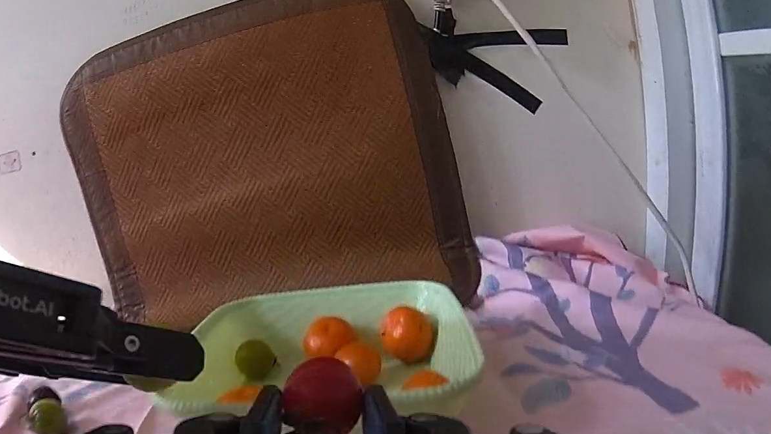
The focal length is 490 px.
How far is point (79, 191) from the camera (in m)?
0.493
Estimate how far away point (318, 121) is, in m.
0.453
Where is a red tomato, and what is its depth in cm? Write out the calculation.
Location: (320, 398)
Endpoints: (293, 370), (351, 430)
Size in the image = sqrt((351 - 293)^2 + (430 - 370)^2) = 83 px
Physical size ≈ 2.4 cm
Distance = focal length * physical size / size in the image = 490 * 2.4 / 83 = 14.2 cm
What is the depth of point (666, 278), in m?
0.426
